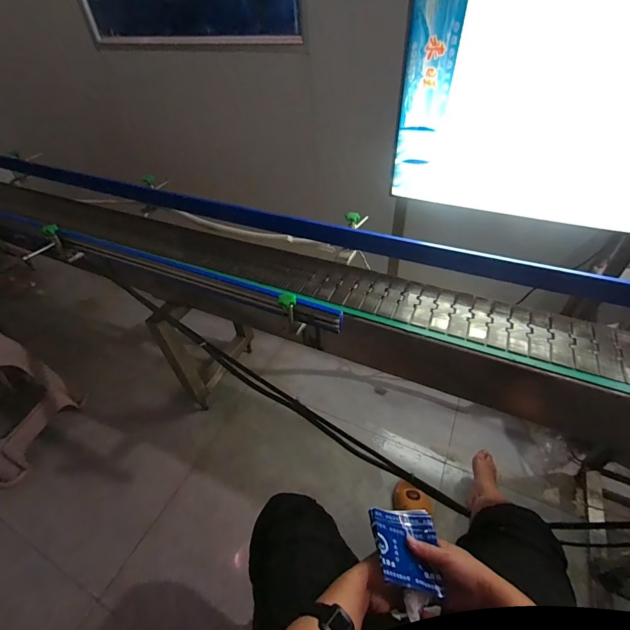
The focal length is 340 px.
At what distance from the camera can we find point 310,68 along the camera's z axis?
135.5cm

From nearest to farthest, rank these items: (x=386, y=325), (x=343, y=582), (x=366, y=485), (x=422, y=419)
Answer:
(x=343, y=582) → (x=386, y=325) → (x=366, y=485) → (x=422, y=419)

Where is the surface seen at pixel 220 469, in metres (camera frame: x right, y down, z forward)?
(-0.316, 0.519, 1.138)

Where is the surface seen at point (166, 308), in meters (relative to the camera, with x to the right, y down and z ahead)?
(-0.466, -0.021, 1.065)

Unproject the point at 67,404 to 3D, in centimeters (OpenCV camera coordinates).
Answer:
(-92.8, 33.6, 127.4)

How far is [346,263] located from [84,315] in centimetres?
164.6

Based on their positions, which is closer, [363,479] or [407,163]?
[407,163]

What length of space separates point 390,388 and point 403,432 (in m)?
0.177

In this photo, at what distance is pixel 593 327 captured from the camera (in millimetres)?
710

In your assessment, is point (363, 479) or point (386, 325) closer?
point (386, 325)

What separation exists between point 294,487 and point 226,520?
8.99 inches

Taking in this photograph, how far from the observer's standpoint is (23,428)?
1.148 meters

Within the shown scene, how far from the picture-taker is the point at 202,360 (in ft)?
4.150

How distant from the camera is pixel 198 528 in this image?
1029 mm

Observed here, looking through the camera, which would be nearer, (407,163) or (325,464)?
(407,163)

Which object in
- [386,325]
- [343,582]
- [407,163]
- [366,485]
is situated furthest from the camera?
[366,485]

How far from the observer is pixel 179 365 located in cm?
113.4

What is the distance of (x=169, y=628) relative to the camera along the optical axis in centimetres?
83.1

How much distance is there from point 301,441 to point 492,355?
0.781 metres

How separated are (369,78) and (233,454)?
61.16 inches

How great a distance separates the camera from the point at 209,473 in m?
1.130

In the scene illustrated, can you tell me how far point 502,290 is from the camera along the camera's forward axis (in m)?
1.237

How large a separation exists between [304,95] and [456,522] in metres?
1.647
